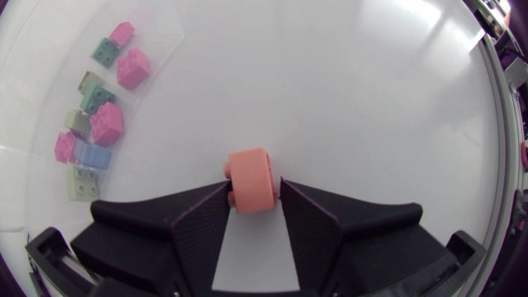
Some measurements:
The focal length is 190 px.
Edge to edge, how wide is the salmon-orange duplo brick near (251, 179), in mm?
21 mm.
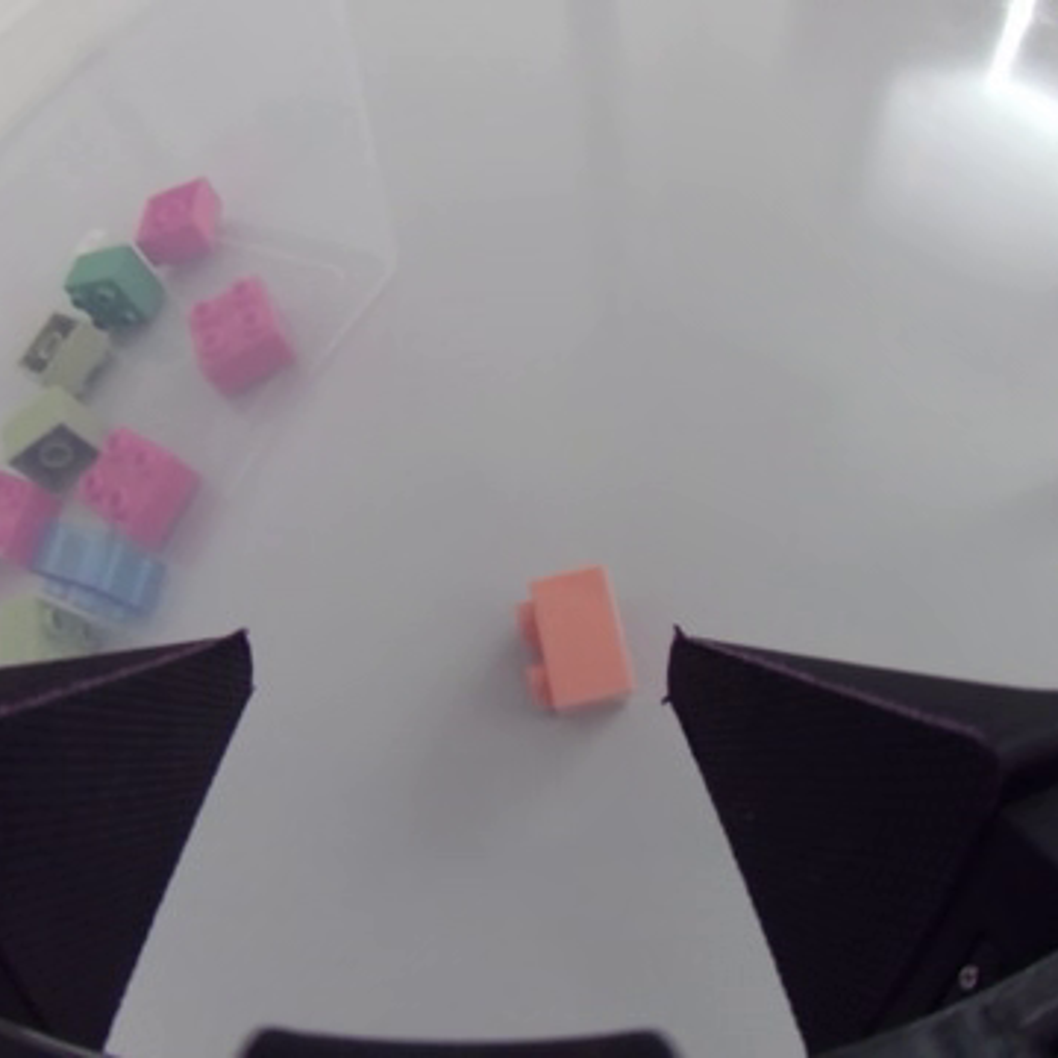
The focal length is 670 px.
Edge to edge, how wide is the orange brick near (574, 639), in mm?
22 mm.
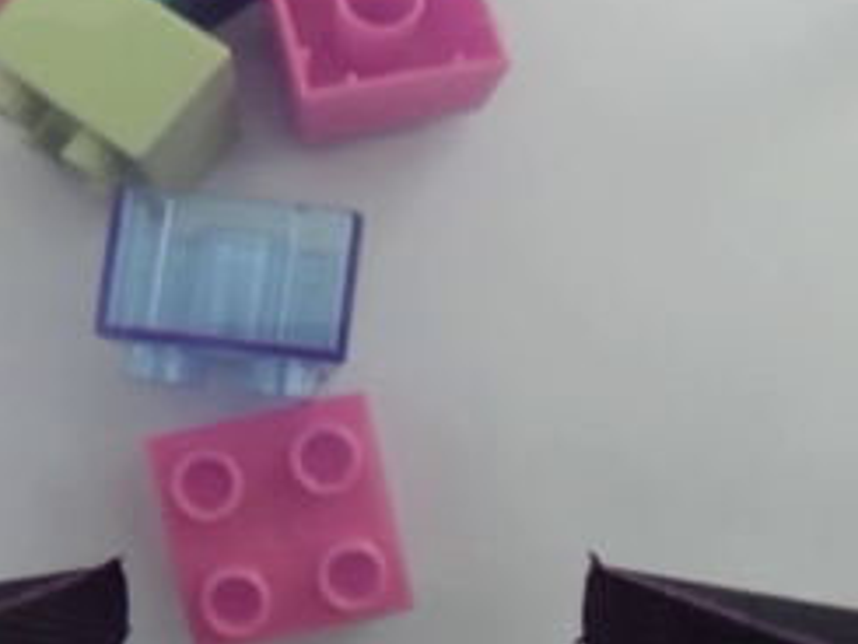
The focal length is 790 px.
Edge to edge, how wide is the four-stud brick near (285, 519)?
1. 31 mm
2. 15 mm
1
